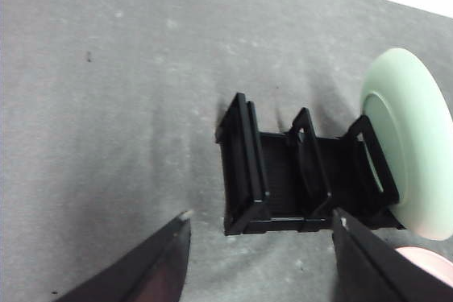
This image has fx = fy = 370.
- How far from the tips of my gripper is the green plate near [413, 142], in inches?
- about 8.8 in
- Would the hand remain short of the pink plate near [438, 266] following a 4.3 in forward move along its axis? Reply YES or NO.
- YES
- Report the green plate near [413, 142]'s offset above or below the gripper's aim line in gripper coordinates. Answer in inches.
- down: 1.7 in
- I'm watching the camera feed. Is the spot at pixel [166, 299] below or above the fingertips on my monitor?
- below
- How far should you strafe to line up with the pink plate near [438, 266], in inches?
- right: 7.7 in
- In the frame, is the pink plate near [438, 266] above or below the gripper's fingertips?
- below
